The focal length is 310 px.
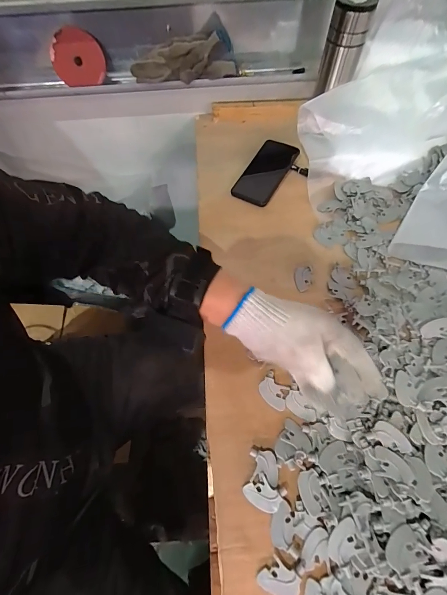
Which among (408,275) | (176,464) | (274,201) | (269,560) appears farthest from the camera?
(176,464)

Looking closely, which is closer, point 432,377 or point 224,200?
point 432,377

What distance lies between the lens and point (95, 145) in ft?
2.456

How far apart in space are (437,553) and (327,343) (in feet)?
0.770

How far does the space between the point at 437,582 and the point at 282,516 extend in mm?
158

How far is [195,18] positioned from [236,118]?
0.196m

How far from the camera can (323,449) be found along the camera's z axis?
1.275 feet

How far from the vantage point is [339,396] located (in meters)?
0.334

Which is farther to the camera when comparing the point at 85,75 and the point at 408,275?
the point at 85,75

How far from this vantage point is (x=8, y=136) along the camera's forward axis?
0.708 metres

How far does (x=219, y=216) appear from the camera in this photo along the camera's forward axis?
56.3 centimetres

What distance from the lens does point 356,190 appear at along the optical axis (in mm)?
567

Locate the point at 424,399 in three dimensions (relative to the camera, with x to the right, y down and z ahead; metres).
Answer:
(0.254, 0.128, 0.399)

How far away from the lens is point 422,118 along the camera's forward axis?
55.7 centimetres

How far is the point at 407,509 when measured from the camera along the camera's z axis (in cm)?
35.3

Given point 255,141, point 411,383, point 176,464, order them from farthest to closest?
point 176,464
point 255,141
point 411,383

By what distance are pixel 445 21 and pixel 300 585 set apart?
0.949 meters

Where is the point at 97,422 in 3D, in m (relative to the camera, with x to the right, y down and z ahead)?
(-0.208, 0.204, 0.515)

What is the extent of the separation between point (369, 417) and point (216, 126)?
65.3 cm

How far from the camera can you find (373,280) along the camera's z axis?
1.622ft

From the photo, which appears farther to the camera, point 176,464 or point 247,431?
point 176,464

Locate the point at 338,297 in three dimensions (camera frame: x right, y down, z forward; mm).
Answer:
(181, -1, 488)

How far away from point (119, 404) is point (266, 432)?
26.0cm
